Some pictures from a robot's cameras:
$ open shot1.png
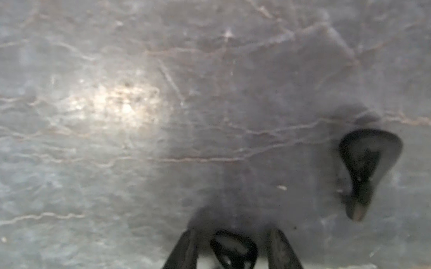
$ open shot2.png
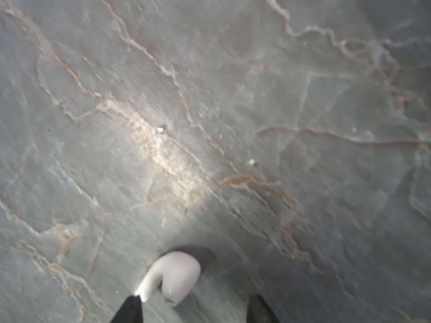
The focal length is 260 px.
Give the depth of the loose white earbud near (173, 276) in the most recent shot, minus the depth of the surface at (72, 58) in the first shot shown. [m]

0.022 metres

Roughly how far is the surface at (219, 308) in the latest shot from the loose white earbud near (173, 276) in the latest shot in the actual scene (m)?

~0.022 metres

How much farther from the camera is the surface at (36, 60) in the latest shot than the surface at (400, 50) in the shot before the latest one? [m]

0.033 metres

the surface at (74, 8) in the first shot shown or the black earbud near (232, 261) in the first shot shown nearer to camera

the surface at (74, 8) in the first shot shown

